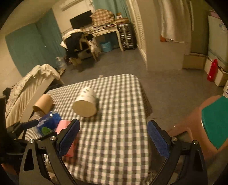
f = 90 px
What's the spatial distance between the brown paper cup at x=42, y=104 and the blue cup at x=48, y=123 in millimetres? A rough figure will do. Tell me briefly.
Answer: It's about 132 mm.
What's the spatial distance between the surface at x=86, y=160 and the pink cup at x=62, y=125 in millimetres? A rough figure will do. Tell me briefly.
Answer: It's about 115 mm.
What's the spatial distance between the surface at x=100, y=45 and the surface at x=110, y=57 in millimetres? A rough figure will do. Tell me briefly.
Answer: It's about 753 mm.
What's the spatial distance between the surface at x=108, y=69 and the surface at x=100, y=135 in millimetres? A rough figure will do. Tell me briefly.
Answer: It's about 1427 mm.
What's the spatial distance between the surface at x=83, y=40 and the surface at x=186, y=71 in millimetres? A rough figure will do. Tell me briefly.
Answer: It's about 1956 mm.
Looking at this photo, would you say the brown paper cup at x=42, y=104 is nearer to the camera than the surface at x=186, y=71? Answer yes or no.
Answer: Yes
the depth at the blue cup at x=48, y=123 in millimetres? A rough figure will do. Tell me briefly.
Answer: Around 210 mm.
